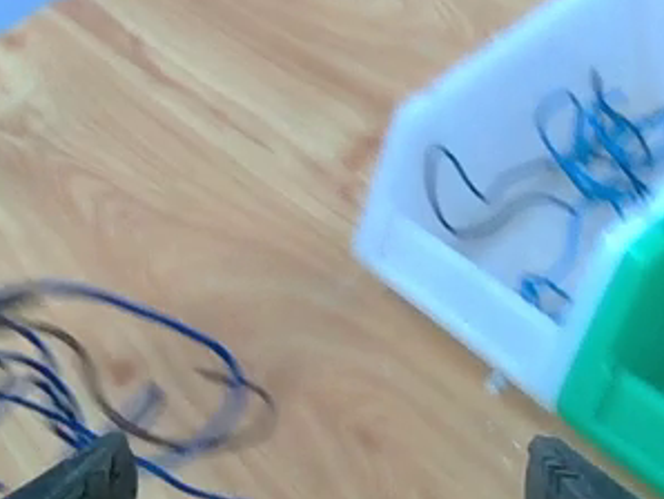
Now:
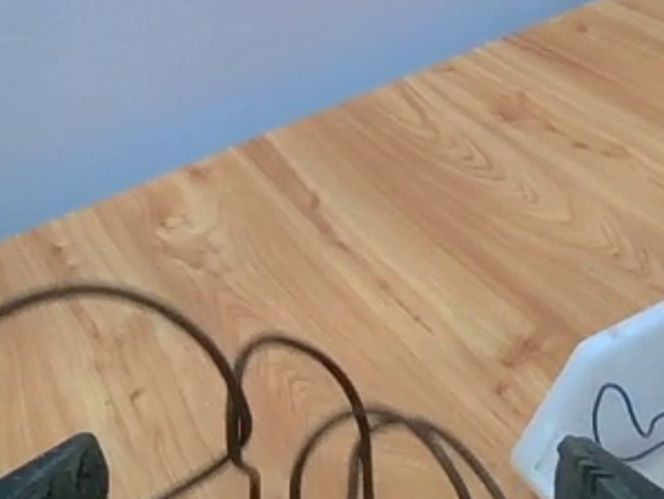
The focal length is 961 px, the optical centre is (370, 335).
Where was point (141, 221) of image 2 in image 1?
out of view
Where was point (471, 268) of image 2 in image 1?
[305, 77]
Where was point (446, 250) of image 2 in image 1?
[278, 64]
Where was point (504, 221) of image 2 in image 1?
[335, 23]
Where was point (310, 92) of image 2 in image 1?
out of view
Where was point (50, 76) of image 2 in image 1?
out of view
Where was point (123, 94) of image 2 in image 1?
out of view
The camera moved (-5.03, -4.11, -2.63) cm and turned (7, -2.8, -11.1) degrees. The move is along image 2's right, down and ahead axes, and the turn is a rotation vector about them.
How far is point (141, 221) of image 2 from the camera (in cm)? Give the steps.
Match in image 1: out of view, so can't triangulate
Estimated depth ≈ 68.7 cm
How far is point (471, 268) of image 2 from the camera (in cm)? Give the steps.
Match in image 1: (305, 77)
Lens distortion: small
Without the rotation = (305, 77) rotated by (-7, 2.8, 11.1) degrees = (391, 196)
Parallax in x = 391 - 471 = -80 px
Pixels from centre = 391 - 370 = 21 px
Depth = (focal length * move right - pixels from centre * move ahead) / parallax = (961 * (-5.03) - 21 * (-2.63)) / (-80) = (-4833.83 - (-55.23)) / (-80) = -4778.6 / (-80) = 59.7 cm
